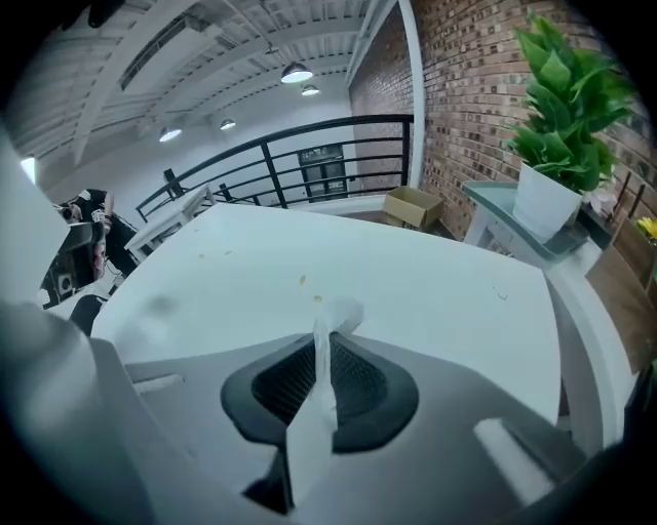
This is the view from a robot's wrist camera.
**What distance is the point at x=370, y=165 from the camera at? Reply in plain English.**
The point at x=370, y=165 appears at a camera distance of 345.5 centimeters.

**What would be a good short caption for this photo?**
White table beside a black railing

**Depth reading at the point located at x=338, y=315? Reply in plain English.**
From the viewpoint of this photo, the point located at x=338, y=315 is 13.0 centimeters away.

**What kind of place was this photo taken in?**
It is an indoor space with a brick wall, a white beamed ceiling and hanging lamps.

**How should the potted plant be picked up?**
Hold it by the pot, not the leaves

**what is distance between the point located at x=338, y=315 and the point at x=255, y=339
Reply in plain English.**
In the real scene, the point located at x=338, y=315 and the point at x=255, y=339 are separated by 8.2 centimeters, point to point.

**Please determine whether the point at x=268, y=269 is closer to the camera than the point at x=255, y=339.**
No

